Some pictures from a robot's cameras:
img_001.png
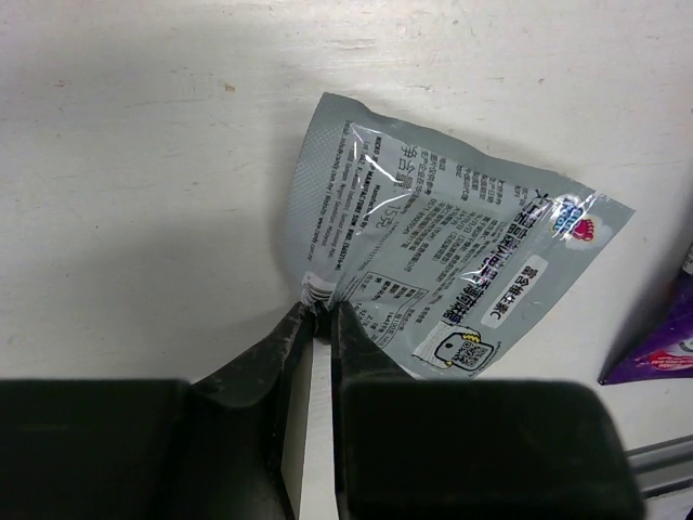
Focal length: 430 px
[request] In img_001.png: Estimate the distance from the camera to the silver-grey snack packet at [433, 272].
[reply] 13.8 centimeters.
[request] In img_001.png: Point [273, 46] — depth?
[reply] 11.3 centimeters.
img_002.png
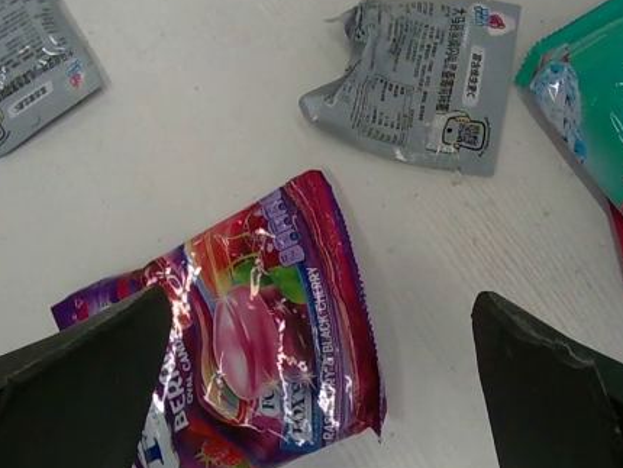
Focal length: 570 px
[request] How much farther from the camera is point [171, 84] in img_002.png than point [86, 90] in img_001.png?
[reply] 21.6 centimeters.
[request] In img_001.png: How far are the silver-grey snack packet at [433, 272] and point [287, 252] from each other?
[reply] 4.8 centimeters.
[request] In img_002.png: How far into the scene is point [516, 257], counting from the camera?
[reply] 27.7 centimeters.
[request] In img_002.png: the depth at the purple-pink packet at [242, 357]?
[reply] 26.5 centimeters.
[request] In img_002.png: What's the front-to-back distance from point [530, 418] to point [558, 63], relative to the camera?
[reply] 15.5 centimeters.
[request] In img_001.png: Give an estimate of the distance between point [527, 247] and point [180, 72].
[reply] 11.5 centimeters.
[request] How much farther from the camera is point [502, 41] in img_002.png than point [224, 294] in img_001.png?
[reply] 14.4 centimeters.
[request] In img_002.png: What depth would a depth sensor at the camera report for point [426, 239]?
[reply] 28.7 centimeters.
